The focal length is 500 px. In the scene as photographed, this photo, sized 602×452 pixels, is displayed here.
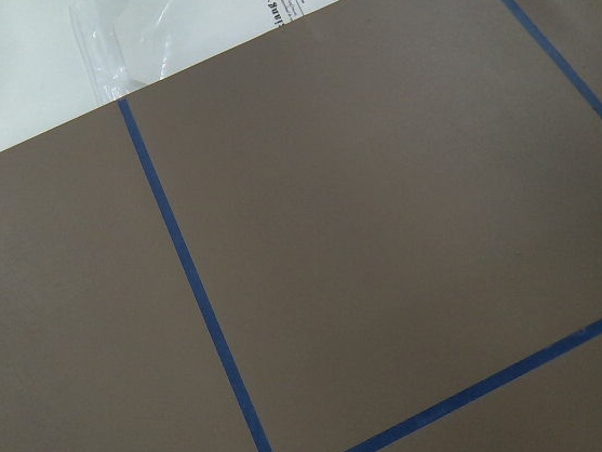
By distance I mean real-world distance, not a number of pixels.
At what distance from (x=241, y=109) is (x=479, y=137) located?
0.751 ft

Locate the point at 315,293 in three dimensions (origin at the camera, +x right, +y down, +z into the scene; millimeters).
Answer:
(12, 58, 428)

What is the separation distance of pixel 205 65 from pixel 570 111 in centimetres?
35.8

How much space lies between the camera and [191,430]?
39.4 cm

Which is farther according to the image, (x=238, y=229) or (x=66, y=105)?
(x=66, y=105)

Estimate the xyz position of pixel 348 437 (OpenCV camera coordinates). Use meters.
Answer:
(0.037, 0.163, 0.383)

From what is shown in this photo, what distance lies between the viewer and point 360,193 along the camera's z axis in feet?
1.506

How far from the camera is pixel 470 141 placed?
46.9 cm

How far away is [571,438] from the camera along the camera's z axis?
1.213 ft

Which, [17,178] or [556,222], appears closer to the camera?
[556,222]

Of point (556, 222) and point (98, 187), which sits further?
point (98, 187)

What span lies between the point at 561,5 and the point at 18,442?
64.6 centimetres

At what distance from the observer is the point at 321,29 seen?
0.532 m

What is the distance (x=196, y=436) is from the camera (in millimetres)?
392

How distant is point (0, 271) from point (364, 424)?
35.2 cm

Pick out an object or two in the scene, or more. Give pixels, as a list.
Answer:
- clear plastic bag (168, 28)

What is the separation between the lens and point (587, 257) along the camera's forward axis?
42.0 cm

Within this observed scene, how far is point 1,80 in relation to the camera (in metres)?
0.670
